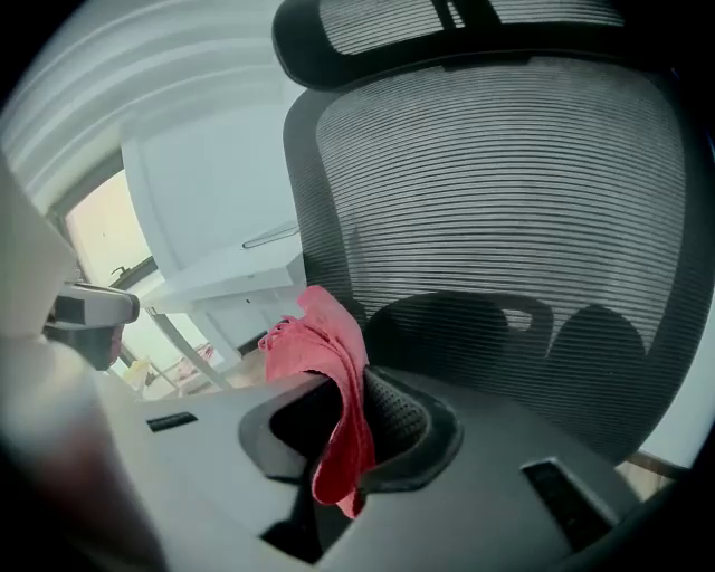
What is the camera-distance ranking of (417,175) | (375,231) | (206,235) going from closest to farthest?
1. (417,175)
2. (375,231)
3. (206,235)

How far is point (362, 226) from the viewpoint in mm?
167

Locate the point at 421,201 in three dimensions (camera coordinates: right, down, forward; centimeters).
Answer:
(5.3, -6.7, 12.7)

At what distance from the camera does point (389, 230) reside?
0.15m

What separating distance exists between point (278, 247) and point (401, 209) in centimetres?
21.4

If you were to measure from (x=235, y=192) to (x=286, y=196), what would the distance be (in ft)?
1.00

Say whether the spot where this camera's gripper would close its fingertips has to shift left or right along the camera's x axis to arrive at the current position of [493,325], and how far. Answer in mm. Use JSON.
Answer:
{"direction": "right", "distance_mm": 116}

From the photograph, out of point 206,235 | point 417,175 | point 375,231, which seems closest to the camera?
point 417,175

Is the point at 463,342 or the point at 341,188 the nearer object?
the point at 463,342

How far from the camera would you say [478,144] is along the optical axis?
0.284 ft

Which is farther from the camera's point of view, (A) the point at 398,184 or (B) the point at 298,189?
(B) the point at 298,189

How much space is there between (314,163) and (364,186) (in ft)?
0.29

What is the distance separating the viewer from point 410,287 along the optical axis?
14.9cm

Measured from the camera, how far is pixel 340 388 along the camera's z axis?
0.09m

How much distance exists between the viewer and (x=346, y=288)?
19.6 cm

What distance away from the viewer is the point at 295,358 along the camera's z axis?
0.375 ft

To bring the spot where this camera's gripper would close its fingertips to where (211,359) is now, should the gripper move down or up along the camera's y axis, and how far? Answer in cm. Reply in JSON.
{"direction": "down", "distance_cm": 53.8}

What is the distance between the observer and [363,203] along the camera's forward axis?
0.16 m

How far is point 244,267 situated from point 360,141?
0.715 feet

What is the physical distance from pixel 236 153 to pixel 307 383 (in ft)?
4.00

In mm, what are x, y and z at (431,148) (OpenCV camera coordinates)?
(60, -108, 108)

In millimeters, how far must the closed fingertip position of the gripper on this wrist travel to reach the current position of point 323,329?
28

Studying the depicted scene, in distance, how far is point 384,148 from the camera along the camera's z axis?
0.13 meters

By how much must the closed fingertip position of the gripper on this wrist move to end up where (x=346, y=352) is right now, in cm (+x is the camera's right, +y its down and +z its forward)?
(0.0, -0.7, 0.1)

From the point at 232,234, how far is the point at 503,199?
1115 millimetres

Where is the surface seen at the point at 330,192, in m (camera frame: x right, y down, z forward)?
(-0.032, -0.108, 0.187)

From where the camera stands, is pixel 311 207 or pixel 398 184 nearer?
pixel 398 184
